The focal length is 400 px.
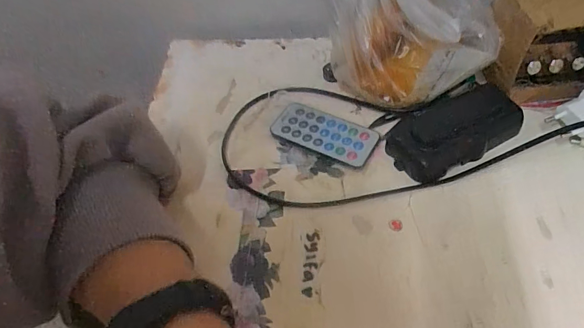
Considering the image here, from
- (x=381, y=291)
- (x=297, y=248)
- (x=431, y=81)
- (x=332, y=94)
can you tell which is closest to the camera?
(x=381, y=291)

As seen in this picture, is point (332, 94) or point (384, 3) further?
point (332, 94)

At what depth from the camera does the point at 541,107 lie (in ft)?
1.012

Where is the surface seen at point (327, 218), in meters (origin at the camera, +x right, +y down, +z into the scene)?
(0.026, 0.039, 0.281)

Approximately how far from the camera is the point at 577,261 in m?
0.236

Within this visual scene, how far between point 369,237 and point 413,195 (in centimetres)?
4.6

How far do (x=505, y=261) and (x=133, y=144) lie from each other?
0.245m

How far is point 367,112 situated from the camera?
335mm

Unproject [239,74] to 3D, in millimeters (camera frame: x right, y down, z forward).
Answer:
(-47, -83, 384)

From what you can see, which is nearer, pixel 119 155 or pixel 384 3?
pixel 119 155

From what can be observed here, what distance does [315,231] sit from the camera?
27.7 centimetres

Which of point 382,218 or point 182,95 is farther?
point 182,95

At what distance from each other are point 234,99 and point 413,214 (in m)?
0.186

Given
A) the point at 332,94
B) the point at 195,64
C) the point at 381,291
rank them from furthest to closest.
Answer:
the point at 195,64 → the point at 332,94 → the point at 381,291

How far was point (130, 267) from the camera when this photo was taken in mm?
214

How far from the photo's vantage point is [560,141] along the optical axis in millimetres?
285

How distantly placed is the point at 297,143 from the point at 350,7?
0.112m

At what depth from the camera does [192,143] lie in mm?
339

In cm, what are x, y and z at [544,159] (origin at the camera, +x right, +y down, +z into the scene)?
(18.8, -0.4, 28.1)

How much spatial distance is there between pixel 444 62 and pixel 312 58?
0.129 meters

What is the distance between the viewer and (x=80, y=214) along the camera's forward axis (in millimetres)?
234

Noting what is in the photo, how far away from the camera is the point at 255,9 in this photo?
1.331 feet
